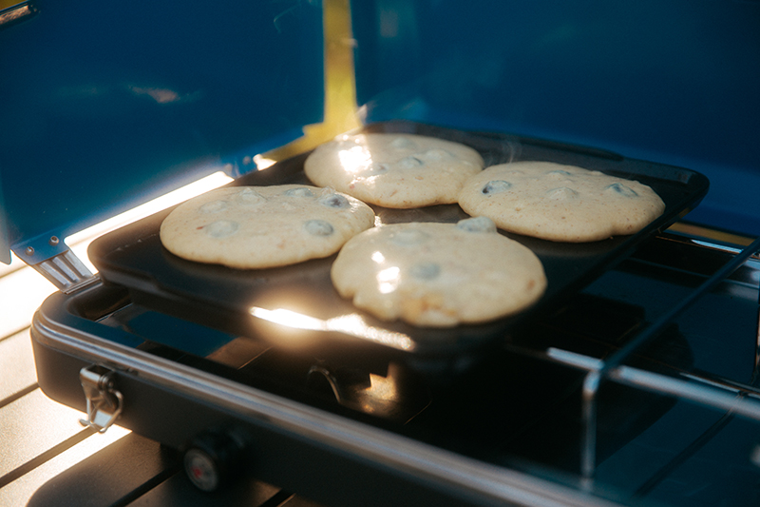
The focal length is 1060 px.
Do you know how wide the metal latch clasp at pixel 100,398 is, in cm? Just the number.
2
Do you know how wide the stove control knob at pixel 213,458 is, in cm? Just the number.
3
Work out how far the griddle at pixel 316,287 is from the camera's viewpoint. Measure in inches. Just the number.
23
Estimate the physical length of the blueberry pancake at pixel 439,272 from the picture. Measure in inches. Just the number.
4
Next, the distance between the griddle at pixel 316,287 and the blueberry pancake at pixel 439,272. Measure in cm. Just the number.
7
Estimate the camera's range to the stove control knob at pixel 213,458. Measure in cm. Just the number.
53
